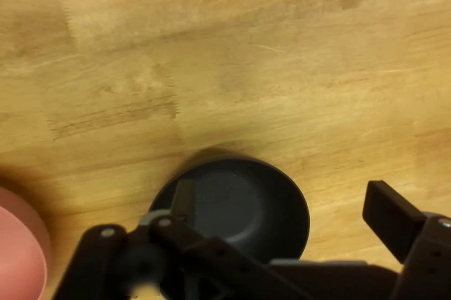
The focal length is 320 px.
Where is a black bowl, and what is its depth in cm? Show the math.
Pixel: (245, 199)
Edge pixels: (181, 175), (308, 233)
Apparent size = √((308 − 181)² + (233 − 175)²) = 140 px
Real size ≈ 15.8 cm
Distance from the camera = focal length × real size / apparent size = 320 × 15.8 / 140 = 36.1 cm
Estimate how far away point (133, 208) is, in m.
0.376
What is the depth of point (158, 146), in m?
0.356
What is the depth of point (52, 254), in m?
0.383
